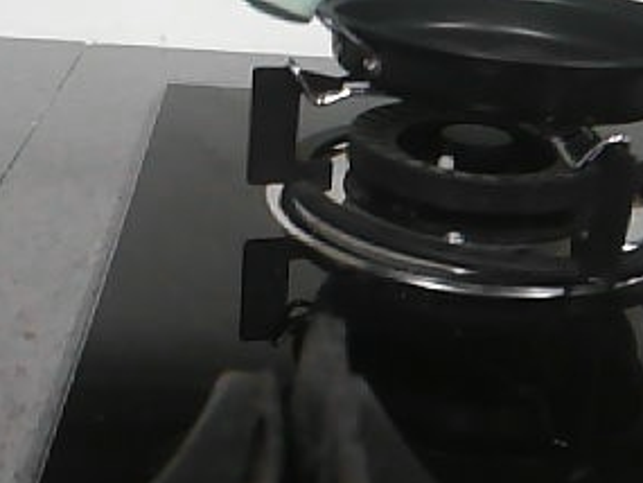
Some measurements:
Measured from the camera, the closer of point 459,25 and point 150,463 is point 150,463.
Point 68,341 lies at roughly 37 centimeters from the camera.
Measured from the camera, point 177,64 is 69 centimeters away.
